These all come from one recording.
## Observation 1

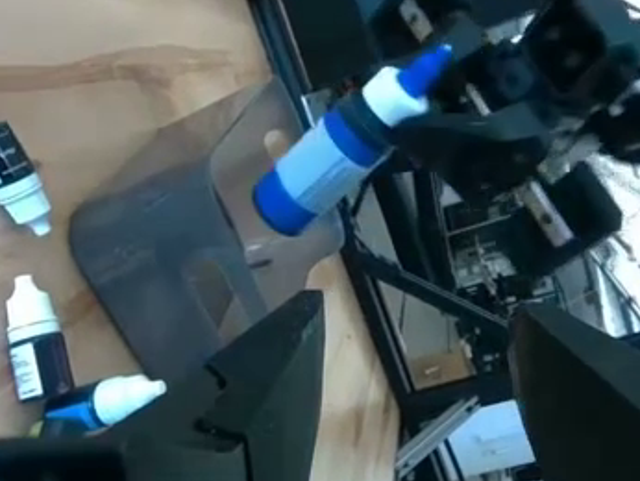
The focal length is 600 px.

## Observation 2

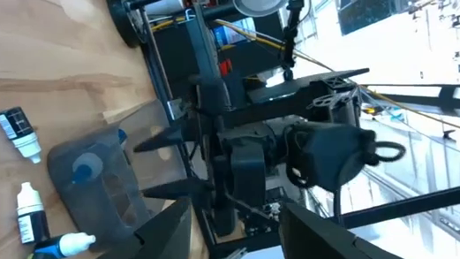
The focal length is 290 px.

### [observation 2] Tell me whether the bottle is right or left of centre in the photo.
left

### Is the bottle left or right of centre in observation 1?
left

